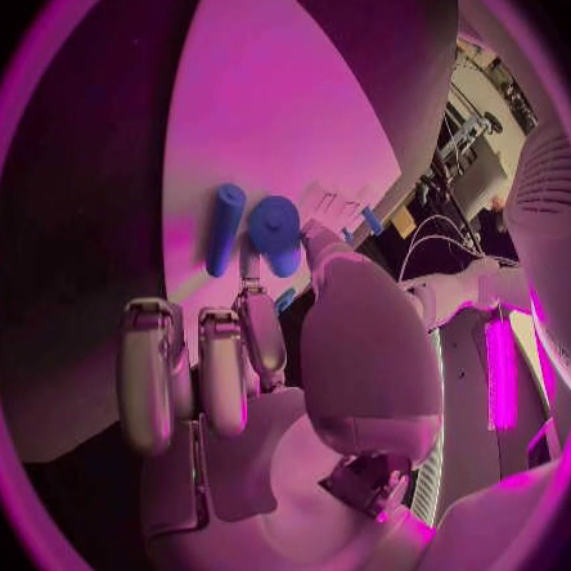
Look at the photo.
1. I need to know which is nearer the camera, point x=331, y=161 or the blue peg near x=224, y=225.
The blue peg near x=224, y=225.
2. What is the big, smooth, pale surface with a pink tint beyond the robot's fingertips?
It looks like a tabletop.
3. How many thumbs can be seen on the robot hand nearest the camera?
There is one thumb on the hand.
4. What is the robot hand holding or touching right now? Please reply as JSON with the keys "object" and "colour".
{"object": "round-ended piece", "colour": "blue"}
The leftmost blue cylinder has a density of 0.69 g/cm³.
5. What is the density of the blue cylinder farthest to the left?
0.69 g/cm³
6. I need the actual distance from point x=237, y=217 to the blue peg near x=224, y=225, not the on-screen one.
Roughly 0.8 cm.
